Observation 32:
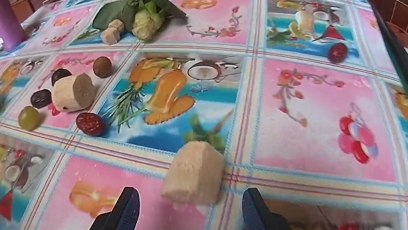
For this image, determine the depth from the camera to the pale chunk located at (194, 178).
Roughly 12.7 cm.
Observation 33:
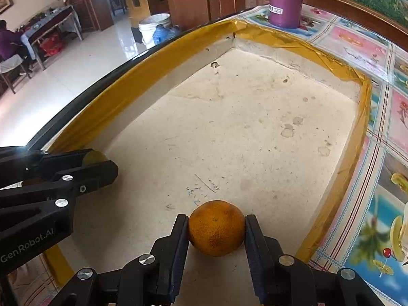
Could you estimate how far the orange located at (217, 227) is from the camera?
Roughly 10.2 cm.
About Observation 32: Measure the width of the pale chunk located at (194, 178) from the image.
Roughly 3.3 cm.
